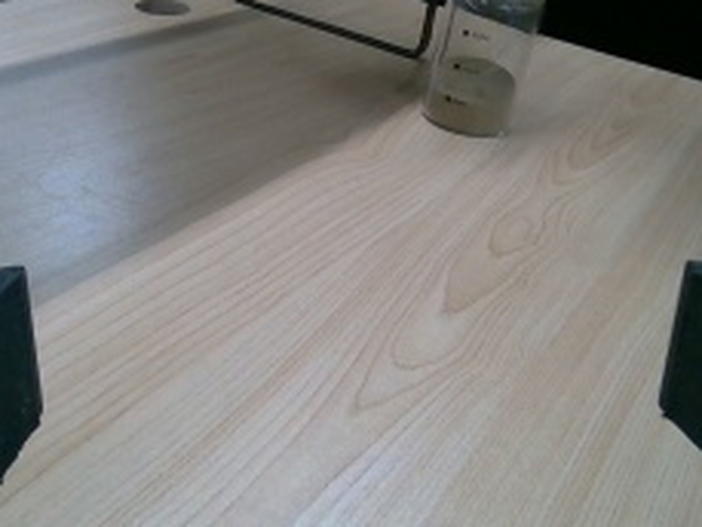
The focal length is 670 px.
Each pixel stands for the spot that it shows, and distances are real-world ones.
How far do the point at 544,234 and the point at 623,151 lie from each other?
0.577 feet

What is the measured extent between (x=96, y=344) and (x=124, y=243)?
77 millimetres

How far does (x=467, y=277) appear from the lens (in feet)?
1.206

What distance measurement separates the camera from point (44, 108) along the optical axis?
1.494ft

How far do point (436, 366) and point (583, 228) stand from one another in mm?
181

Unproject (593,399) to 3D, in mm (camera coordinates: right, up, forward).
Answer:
(104, -59, 304)

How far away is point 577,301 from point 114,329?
0.236m

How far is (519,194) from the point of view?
18.00 inches

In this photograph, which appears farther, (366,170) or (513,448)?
(366,170)

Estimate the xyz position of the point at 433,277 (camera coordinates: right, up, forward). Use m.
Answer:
(0.043, -0.007, 0.362)

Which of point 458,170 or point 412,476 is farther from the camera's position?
point 458,170

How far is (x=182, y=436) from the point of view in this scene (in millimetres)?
248

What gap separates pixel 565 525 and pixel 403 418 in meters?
0.069

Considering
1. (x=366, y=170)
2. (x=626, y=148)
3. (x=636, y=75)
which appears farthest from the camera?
(x=636, y=75)

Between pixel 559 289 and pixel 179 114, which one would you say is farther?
pixel 179 114

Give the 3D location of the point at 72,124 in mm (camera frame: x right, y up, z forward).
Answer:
(-193, 96, 441)

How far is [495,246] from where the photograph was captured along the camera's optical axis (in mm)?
398

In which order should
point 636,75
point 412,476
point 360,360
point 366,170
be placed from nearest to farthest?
point 412,476 → point 360,360 → point 366,170 → point 636,75

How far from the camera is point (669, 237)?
0.441 meters

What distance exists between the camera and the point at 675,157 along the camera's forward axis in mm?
551

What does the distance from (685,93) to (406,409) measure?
0.566 m

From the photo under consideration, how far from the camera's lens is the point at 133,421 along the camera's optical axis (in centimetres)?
24.9

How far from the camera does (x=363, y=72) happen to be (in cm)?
61.6
